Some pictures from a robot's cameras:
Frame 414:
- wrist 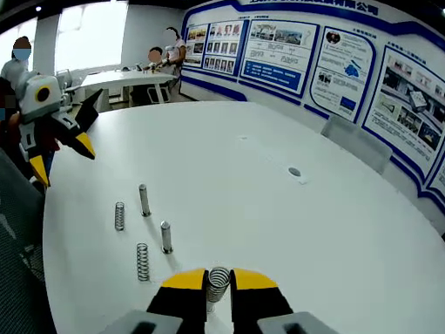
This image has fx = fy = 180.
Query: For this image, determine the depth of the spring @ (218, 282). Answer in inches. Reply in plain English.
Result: 4.1 inches from the camera.
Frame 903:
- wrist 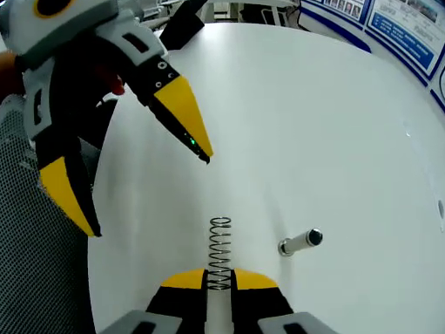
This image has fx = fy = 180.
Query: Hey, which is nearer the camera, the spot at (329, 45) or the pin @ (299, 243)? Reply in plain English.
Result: The closer one is the pin @ (299, 243).
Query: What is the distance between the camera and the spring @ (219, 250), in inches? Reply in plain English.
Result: I'd estimate 5.9 inches.
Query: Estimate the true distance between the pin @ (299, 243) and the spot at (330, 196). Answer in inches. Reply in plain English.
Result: Around 3.8 inches, point to point.
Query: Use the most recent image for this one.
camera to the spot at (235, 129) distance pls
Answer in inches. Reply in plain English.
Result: 8.7 inches from the camera.
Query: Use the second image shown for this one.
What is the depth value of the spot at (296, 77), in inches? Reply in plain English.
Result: I'd estimate 11.5 inches.
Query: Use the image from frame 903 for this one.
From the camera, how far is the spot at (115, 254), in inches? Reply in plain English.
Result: The spot at (115, 254) sits about 5.7 inches away.
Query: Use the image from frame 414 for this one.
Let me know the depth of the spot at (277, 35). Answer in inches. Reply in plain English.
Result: 78.8 inches or so.
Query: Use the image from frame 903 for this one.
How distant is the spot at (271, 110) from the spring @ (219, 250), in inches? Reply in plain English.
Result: About 7.5 inches.
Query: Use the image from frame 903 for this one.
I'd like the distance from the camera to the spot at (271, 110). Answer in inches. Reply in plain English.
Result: Close to 9.4 inches.
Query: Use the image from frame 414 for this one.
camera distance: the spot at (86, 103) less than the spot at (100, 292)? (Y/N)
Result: N
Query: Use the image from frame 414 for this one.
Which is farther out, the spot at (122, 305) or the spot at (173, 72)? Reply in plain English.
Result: The spot at (173, 72) is farther.
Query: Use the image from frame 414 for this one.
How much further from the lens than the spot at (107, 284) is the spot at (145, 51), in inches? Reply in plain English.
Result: About 133.4 inches further away.
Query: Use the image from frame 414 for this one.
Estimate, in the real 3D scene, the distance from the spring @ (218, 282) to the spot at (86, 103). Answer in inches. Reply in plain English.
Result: The distance is about 24.6 inches.
